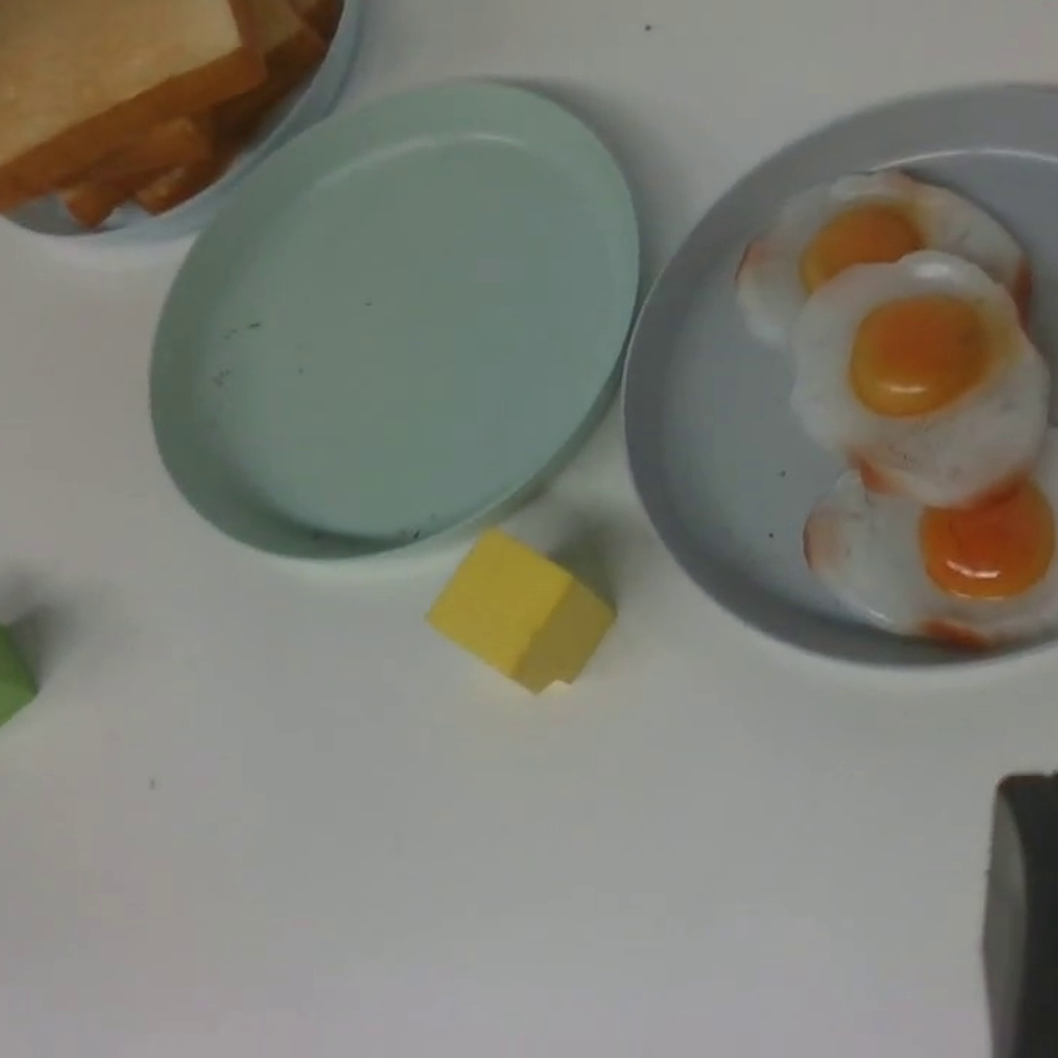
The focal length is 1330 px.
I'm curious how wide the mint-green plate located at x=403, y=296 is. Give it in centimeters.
About 18.5 centimeters.
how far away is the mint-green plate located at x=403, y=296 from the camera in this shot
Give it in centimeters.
Approximately 48.1 centimeters.
